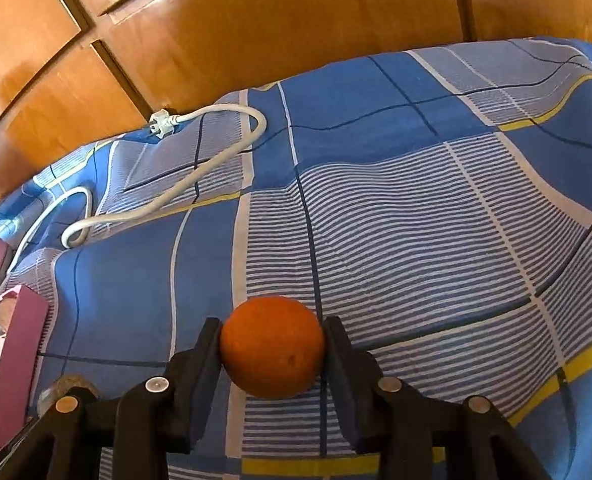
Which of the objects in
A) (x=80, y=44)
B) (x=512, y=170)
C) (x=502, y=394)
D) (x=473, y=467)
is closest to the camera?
(x=473, y=467)

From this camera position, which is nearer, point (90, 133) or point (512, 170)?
point (512, 170)

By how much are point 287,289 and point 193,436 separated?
86mm

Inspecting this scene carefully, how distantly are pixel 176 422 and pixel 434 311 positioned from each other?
0.10 m

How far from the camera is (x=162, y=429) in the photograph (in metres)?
0.06

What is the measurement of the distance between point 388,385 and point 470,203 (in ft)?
0.34

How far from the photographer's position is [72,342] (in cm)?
16.3

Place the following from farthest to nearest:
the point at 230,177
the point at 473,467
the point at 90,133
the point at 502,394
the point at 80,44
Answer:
the point at 90,133 > the point at 80,44 > the point at 230,177 > the point at 502,394 > the point at 473,467

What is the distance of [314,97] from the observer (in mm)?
237

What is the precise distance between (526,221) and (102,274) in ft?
0.84

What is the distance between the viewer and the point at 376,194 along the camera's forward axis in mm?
159

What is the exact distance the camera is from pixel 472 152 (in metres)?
0.16

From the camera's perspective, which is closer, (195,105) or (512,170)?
(512,170)

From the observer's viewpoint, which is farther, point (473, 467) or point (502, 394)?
point (502, 394)

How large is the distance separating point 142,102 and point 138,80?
0.03 m

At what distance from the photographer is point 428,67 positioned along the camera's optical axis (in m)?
0.22

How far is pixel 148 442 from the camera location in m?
0.05

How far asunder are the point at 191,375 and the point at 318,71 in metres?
0.28

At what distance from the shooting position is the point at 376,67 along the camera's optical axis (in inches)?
9.41

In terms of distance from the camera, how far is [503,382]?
8.7 centimetres

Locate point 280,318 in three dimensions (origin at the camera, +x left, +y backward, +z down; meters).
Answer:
(0.005, -0.101, 0.026)

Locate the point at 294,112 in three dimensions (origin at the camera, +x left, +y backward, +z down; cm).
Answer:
(0.0, -23.0, -10.0)

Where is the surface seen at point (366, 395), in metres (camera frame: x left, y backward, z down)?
(-0.020, -0.075, 0.042)
